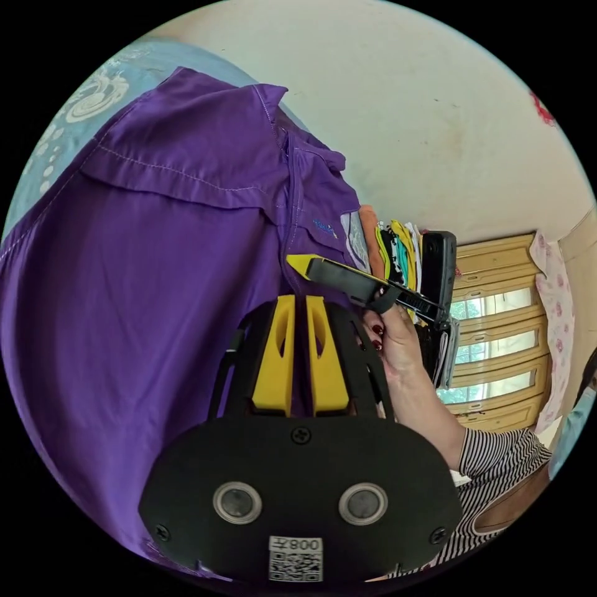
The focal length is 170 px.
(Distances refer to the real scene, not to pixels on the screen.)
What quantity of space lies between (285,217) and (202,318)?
0.12 meters

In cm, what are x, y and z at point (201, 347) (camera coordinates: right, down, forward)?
(-5.9, 2.5, 9.1)

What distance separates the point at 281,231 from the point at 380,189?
2.094ft

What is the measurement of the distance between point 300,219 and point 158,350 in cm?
17.1

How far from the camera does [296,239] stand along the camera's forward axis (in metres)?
0.17

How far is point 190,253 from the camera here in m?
0.09

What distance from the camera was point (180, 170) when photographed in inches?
3.21

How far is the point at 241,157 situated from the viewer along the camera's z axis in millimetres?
123

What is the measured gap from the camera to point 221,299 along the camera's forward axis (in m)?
0.10

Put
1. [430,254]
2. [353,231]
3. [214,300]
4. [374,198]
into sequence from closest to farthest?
[214,300] < [430,254] < [353,231] < [374,198]

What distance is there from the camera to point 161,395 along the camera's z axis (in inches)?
2.59

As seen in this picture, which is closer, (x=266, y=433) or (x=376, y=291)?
(x=266, y=433)

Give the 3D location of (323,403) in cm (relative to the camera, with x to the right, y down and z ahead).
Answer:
(0.8, 3.9, 6.2)

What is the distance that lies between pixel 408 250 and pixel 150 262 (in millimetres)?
604

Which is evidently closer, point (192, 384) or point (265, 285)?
point (192, 384)

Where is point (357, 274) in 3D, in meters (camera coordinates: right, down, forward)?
(0.052, -0.028, 0.158)

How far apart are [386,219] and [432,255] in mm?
738

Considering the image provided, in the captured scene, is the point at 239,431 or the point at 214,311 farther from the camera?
the point at 214,311

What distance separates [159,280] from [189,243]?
0.03 metres

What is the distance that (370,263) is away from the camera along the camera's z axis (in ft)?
1.83

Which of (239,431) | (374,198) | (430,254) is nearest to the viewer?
(239,431)

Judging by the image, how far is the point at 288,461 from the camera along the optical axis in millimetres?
40

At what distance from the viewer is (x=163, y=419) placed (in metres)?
0.06
